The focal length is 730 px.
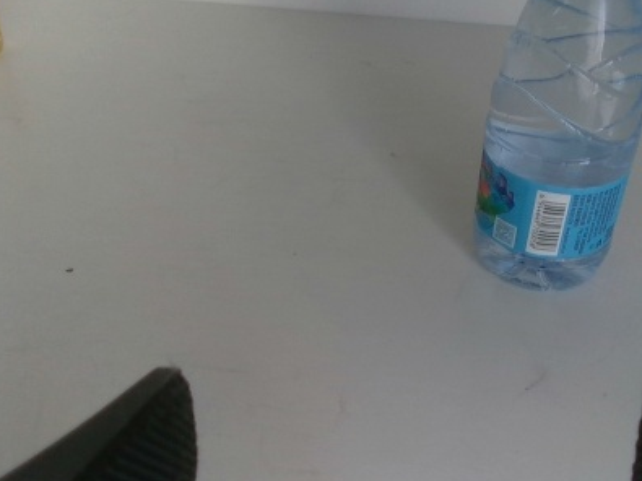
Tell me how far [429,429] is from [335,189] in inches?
6.66

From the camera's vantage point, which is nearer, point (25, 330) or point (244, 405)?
point (244, 405)

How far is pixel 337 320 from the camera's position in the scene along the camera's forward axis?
12.77 inches

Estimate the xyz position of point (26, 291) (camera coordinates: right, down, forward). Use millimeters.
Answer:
(-131, 23, 340)

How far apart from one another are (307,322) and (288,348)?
18mm

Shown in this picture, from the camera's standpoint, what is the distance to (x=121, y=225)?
1.248 ft

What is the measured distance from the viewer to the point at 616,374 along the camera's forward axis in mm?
297

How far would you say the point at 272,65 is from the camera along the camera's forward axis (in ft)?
1.775

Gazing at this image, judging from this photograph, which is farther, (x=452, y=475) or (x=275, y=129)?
(x=275, y=129)

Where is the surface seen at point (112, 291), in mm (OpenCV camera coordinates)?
(-94, 23, 340)

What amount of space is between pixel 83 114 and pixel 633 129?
336 mm

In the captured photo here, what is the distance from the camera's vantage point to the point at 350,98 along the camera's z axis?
19.71 inches

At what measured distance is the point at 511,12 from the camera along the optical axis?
604 mm

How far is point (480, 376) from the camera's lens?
0.297 meters

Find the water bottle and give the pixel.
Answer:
(561, 114)

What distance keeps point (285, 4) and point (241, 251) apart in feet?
1.093

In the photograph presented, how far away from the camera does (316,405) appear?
28.6cm

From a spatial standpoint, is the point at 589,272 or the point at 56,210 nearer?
the point at 589,272
